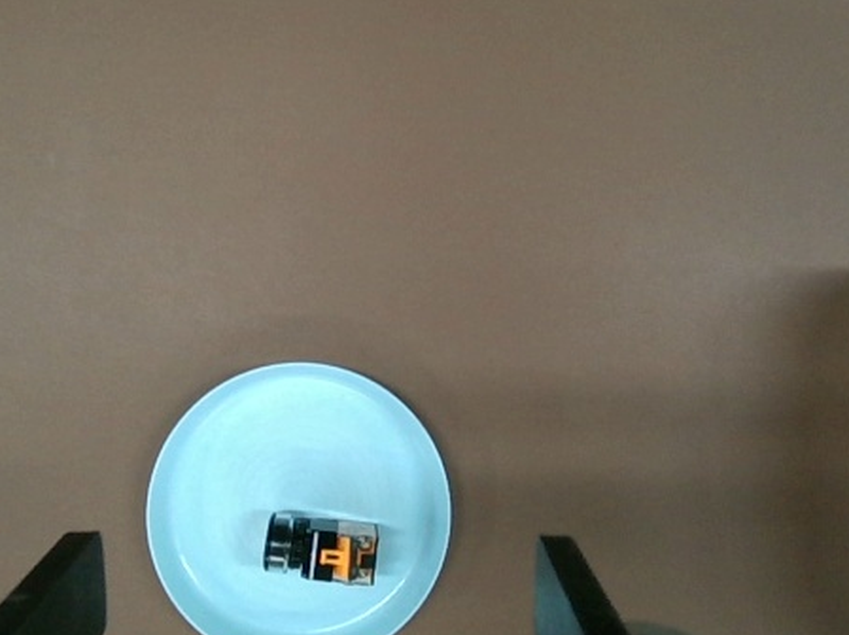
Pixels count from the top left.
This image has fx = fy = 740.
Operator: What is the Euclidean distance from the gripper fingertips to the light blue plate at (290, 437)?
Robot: 0.302 m
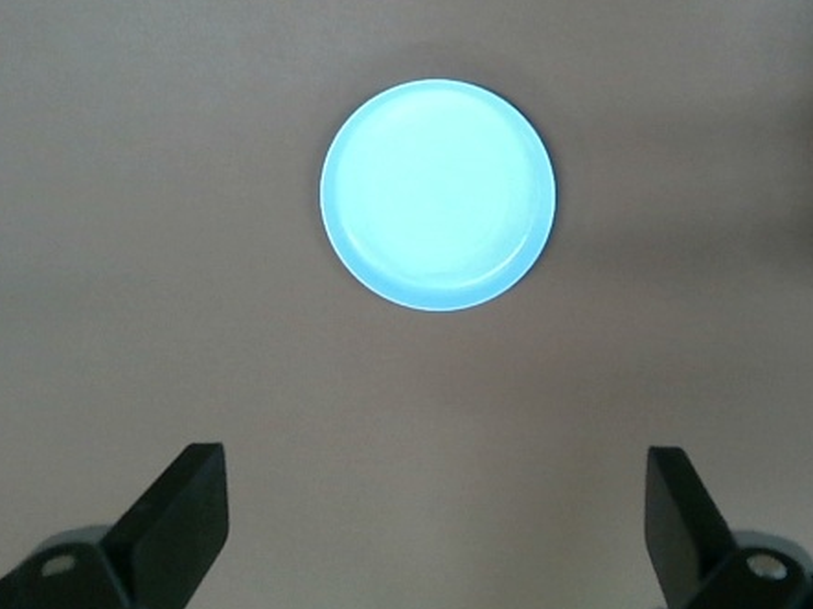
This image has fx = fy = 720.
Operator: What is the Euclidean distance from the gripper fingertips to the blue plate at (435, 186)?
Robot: 0.423 m
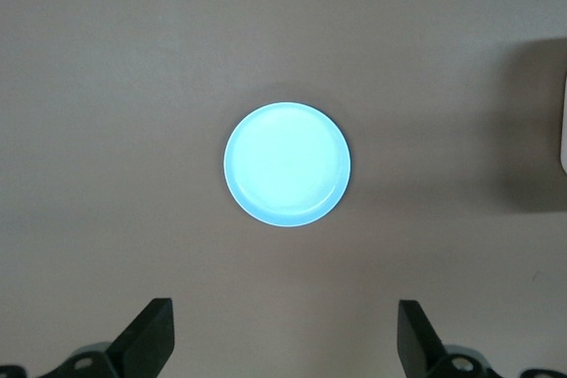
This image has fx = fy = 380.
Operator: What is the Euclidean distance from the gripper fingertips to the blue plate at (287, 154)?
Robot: 0.421 m
